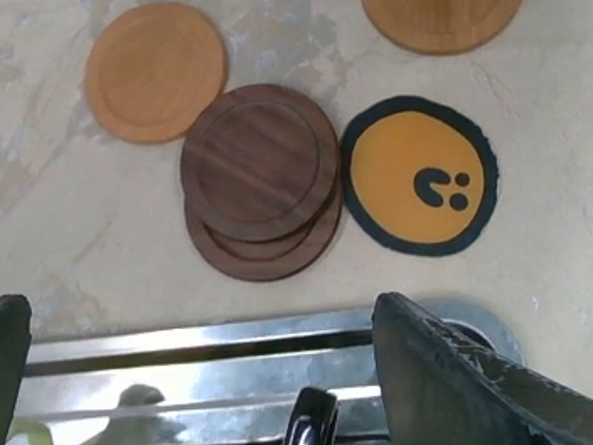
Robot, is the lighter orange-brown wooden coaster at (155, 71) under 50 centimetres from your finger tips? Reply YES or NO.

YES

